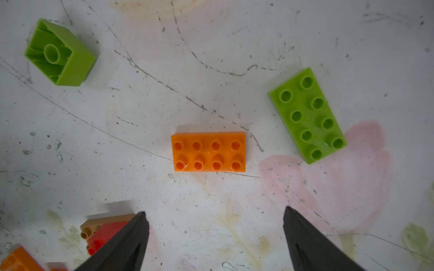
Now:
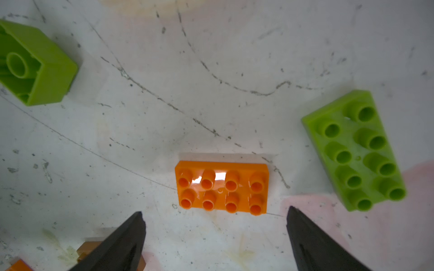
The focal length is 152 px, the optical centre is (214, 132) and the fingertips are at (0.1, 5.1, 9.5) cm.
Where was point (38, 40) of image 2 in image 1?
[69, 36]
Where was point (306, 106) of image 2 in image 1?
[270, 82]
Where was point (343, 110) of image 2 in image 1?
[294, 82]
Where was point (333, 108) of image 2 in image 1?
[287, 82]
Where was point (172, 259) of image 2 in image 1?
[168, 230]
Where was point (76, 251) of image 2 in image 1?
[78, 230]
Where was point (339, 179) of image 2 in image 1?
[297, 136]
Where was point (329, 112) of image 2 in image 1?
[284, 84]
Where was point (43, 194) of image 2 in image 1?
[53, 173]
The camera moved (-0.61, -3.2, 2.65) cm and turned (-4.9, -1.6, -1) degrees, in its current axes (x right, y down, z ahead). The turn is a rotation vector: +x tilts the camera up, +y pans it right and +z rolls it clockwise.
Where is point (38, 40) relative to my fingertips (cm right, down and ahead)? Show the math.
Match in image 1: (69, 36)
Lens distortion: small
Corrected for the turn = (69, 36) rotated by (4.9, 1.6, 1) degrees = (70, 17)
Parallax in x = 70 - 38 = 32 px
Pixels from centre = 70 - 214 = -144 px
Depth = (focal length × move right - pixels from centre × move ahead) / parallax = (152 × (-0.61) - (-144) × 2.65) / 32 = (-92.72 - (-381.6)) / 32 = 288.88 / 32 = 9.0 cm
Right of the camera ≈ -10.6 cm
Down from the camera ≈ -5.1 cm
Offset = (right, down, depth) - fingertips = (-10.6, -5.1, 9.0) - (0.1, 5.1, 9.5) = (-10.7, -10.2, -0.5) cm
Between the fingers? no
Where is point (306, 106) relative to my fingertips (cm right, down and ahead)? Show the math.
Match in image 1: (270, 82)
Lens distortion: small
Corrected for the turn = (270, 82) rotated by (4.9, 1.6, 1) degrees = (278, 68)
Parallax in y = 68 - 106 = -38 px
Pixels from centre = 68 - 132 = -64 px
Depth = (focal length × move down - pixels from centre × move ahead) / parallax = (152 × (-3.2) - (-64) × 2.65) / (-38) = (-486.4 - (-169.6)) / (-38) = -316.8 / (-38) = 8.3 cm
Right of the camera = (x - centre x) × depth / focal length = (306 - 214) × 8.3 / 152 = 5.0 cm
Down from the camera = (y - centre y) × depth / focal length = (106 - 132) × 8.3 / 152 = -1.4 cm
Offset = (right, down, depth) - fingertips = (5.0, -1.4, 8.3) - (0.1, 5.1, 9.5) = (4.9, -6.5, -1.2) cm
Between the fingers? no
